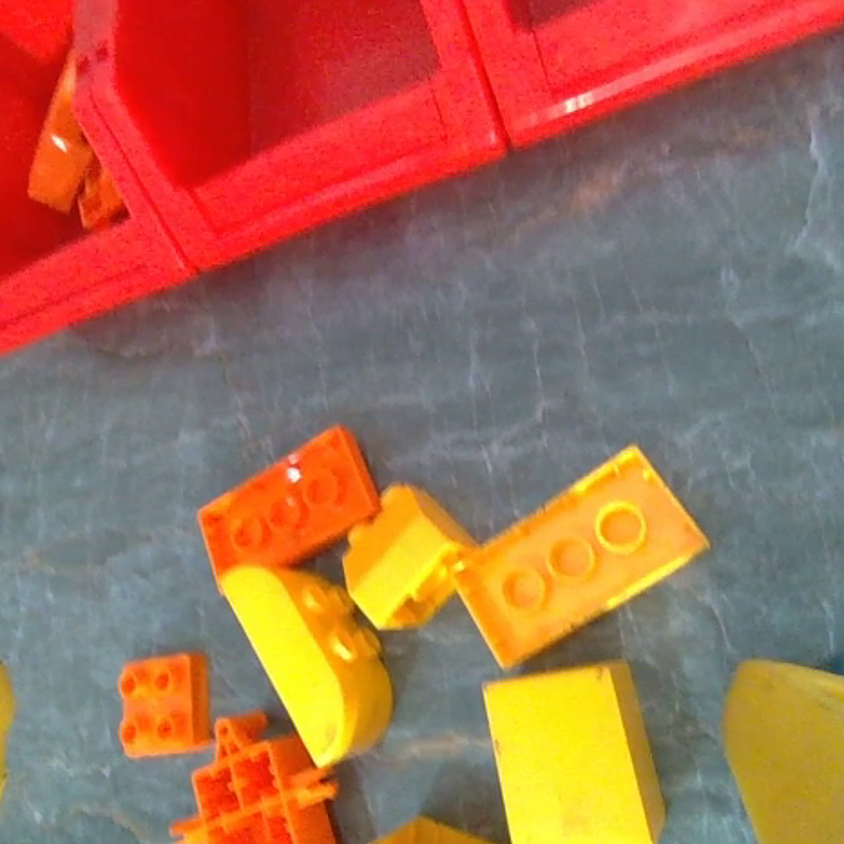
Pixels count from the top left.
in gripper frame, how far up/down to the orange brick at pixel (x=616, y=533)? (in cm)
down 3.6 centimeters
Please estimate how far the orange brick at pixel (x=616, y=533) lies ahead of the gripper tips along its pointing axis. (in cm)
9.0 centimeters
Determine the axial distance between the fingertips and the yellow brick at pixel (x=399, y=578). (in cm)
8.8 centimeters
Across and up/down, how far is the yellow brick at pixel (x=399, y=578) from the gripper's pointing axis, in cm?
right 0.8 centimeters, down 4.9 centimeters
